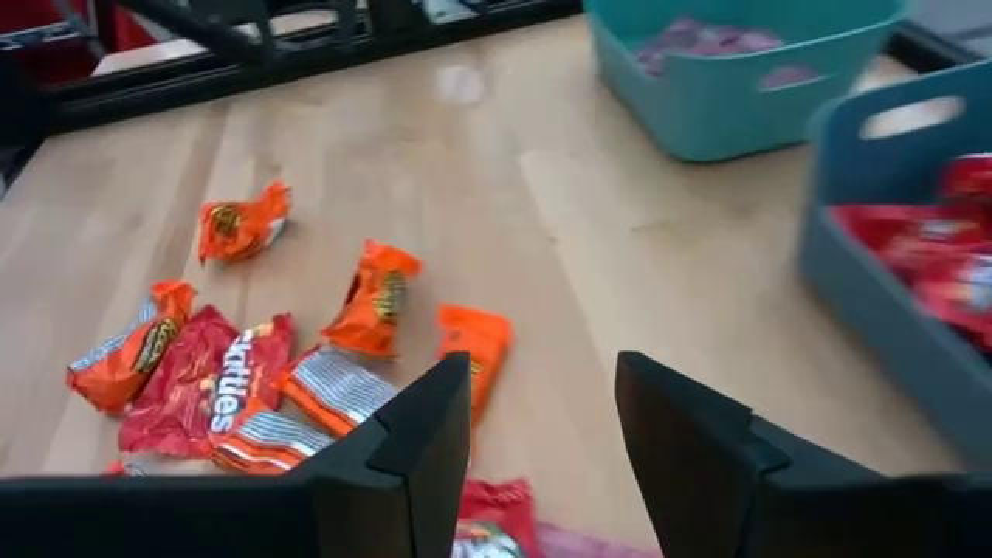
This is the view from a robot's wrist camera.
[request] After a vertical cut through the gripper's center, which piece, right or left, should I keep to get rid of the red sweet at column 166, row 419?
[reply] Right
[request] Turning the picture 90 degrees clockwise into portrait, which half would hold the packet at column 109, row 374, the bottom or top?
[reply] Top
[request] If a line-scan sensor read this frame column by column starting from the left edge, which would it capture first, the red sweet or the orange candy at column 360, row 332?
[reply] The red sweet
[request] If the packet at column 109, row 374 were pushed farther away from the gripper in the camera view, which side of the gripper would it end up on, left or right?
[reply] Left
